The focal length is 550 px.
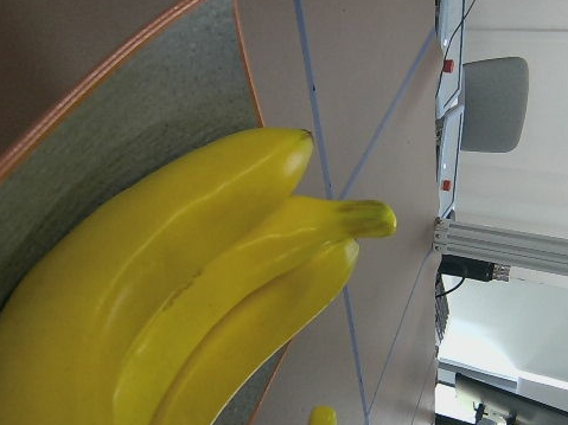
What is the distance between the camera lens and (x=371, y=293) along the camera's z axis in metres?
0.711

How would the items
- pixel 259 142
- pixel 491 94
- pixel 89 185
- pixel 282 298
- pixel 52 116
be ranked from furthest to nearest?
pixel 491 94 → pixel 282 298 → pixel 259 142 → pixel 89 185 → pixel 52 116

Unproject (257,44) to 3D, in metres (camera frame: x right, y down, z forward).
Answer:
(-0.017, -0.110, 0.363)

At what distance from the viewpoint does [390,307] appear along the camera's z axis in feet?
2.677

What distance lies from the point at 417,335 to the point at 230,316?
858 millimetres

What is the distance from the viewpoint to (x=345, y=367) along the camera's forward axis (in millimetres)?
664

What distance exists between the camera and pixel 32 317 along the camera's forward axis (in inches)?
6.36

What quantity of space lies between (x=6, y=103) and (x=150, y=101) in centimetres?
5.4

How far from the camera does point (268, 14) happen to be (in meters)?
0.368

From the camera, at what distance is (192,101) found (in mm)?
226

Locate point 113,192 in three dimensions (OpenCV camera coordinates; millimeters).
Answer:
(-67, -8, 212)

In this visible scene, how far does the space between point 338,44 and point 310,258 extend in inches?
10.53

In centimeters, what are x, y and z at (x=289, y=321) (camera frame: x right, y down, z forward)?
(0.3, 5.5, 27.5)

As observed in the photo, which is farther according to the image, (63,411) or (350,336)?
(350,336)

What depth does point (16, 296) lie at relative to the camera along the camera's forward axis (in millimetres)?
169

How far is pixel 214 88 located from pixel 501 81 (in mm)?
2345

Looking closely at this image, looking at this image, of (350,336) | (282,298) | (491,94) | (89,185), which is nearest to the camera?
(89,185)

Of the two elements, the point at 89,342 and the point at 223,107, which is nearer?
the point at 89,342

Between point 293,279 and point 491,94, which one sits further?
point 491,94

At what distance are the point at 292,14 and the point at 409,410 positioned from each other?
36.33 inches

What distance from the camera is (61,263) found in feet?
0.576

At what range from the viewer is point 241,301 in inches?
10.21

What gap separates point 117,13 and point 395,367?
802 millimetres
